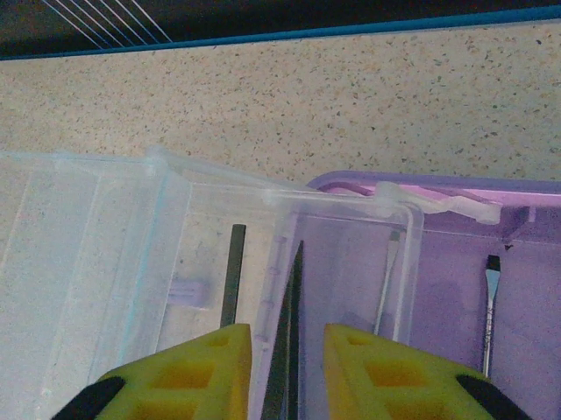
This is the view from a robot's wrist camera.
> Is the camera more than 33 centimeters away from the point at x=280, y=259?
No.
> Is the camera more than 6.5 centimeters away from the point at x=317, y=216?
Yes.
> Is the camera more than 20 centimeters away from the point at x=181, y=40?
Yes.
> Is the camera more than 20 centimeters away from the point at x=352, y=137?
Yes.
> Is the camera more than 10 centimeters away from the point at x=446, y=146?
Yes.
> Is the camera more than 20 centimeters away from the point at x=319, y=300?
No.
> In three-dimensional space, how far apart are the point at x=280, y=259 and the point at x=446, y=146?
Approx. 13.2 centimeters.
